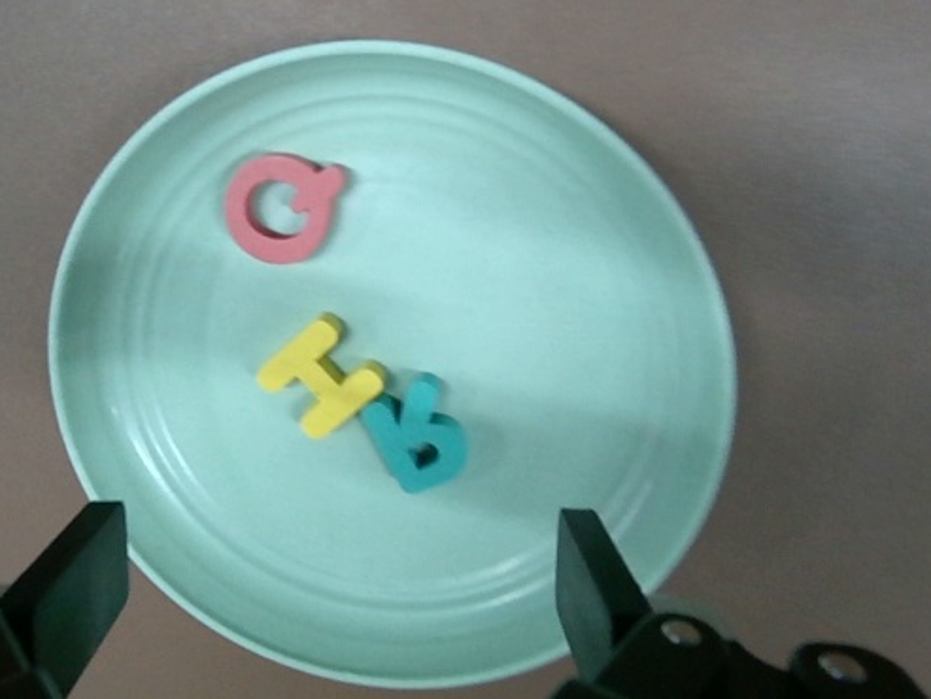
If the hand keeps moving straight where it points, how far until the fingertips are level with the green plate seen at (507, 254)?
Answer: Approx. 0.056 meters.
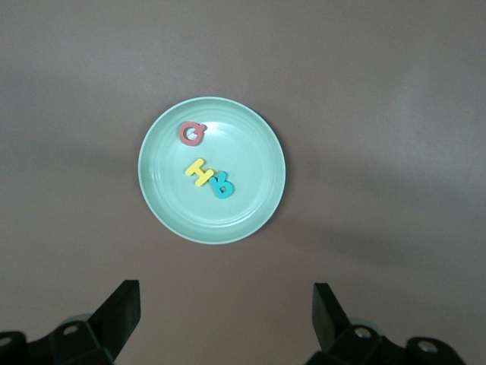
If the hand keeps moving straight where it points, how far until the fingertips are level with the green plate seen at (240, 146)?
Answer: Approx. 0.247 meters.
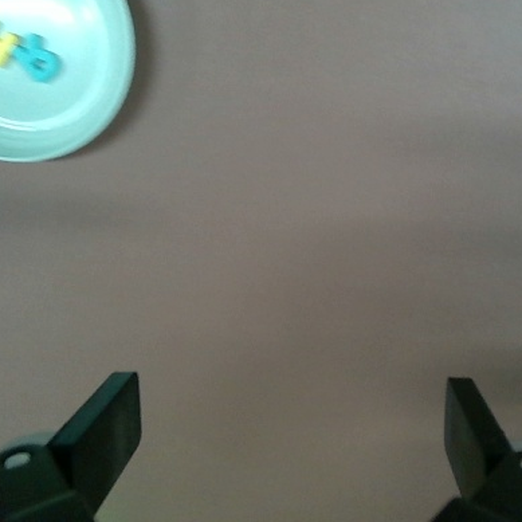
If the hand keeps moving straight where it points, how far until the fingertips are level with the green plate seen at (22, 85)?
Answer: Approx. 0.279 meters.
